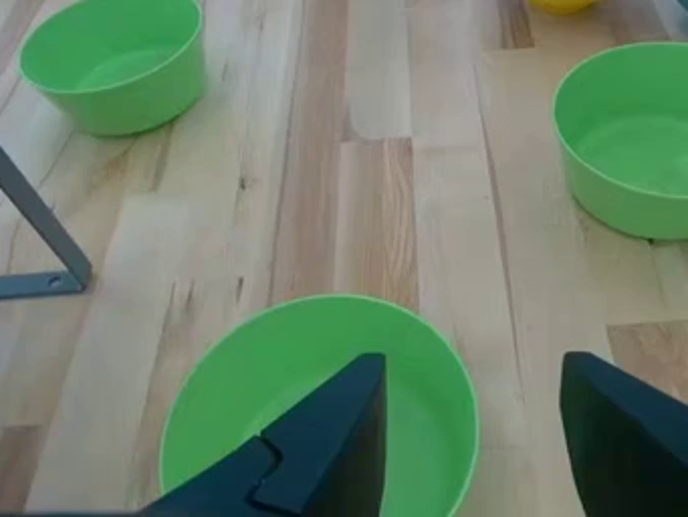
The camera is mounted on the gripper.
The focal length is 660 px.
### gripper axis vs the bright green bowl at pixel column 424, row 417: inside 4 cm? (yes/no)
no

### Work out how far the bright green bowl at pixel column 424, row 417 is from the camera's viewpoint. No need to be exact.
approx. 29 cm

